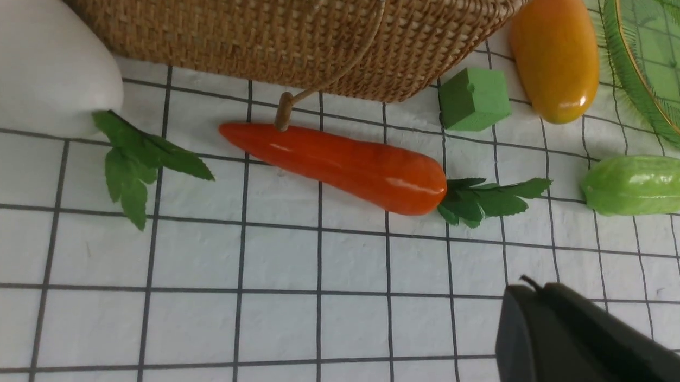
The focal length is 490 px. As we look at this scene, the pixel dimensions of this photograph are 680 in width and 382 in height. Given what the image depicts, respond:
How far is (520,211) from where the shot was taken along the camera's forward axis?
34.6 cm

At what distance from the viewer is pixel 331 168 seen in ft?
1.00

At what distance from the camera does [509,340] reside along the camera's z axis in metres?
0.11

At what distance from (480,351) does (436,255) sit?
0.07m

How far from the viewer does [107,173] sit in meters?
0.26

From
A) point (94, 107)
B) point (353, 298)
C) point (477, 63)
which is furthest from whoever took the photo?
point (477, 63)

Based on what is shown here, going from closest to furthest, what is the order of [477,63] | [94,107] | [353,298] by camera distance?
1. [94,107]
2. [353,298]
3. [477,63]

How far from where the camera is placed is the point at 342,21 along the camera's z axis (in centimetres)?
25.2

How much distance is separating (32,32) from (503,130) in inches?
13.27

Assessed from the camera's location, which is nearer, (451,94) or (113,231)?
(113,231)

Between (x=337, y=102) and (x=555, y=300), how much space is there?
267 millimetres

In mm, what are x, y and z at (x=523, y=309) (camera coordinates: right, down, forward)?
(38, 24, 100)

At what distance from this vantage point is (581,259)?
0.41m

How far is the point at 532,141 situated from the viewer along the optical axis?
16.74 inches

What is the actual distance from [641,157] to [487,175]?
132 millimetres

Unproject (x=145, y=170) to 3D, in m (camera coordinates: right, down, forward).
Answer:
(-0.108, -0.011, 0.274)

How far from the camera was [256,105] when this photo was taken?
0.33 m

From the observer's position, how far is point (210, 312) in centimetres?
28.2

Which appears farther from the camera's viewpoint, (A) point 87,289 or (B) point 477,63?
(B) point 477,63

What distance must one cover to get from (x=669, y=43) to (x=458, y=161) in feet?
1.13

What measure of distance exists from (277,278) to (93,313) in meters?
0.10

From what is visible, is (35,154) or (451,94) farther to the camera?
(451,94)

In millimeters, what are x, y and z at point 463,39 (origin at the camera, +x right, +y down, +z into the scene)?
(67, -83, 269)
